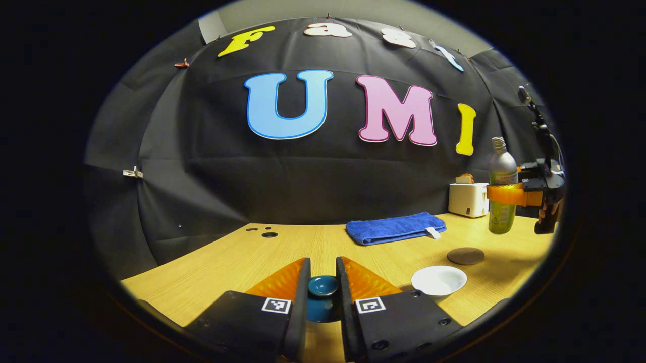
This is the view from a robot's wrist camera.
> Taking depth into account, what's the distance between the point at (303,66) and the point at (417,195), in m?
0.760 meters
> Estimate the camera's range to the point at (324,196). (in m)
0.583 meters
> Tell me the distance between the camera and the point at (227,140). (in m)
0.504 meters
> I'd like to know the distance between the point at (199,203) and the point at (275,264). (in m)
0.476 meters
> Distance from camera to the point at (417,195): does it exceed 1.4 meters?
no
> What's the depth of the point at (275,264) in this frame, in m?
0.289 meters
